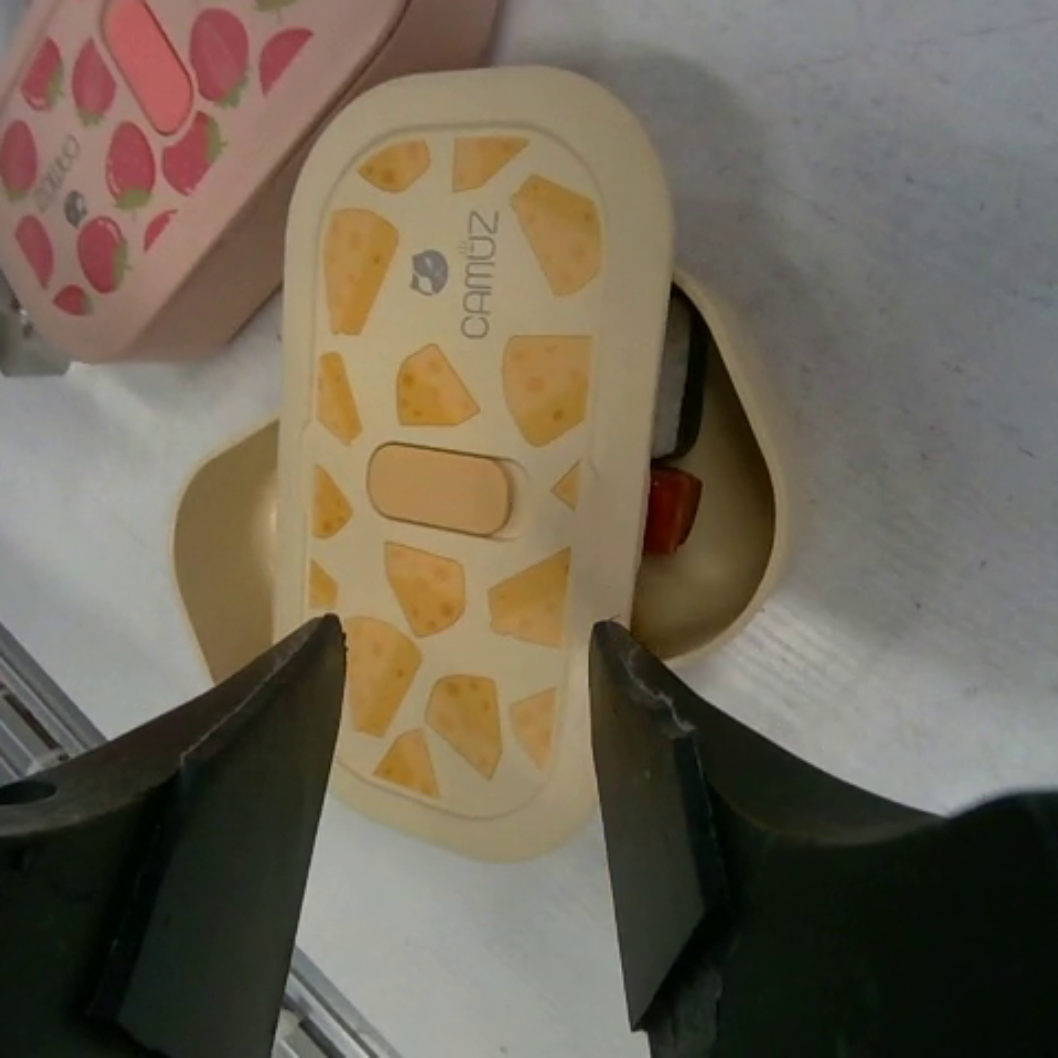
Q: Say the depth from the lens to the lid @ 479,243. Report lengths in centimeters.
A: 19.6 cm
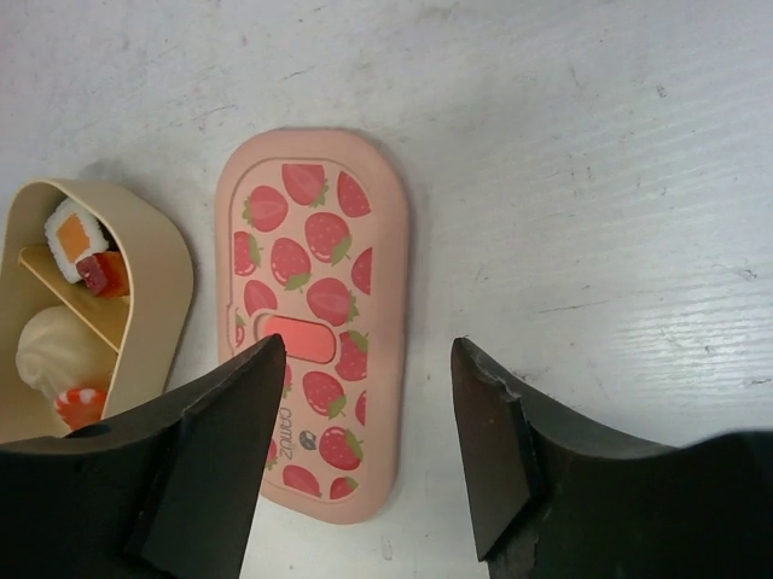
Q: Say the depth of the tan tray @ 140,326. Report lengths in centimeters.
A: 22.7 cm
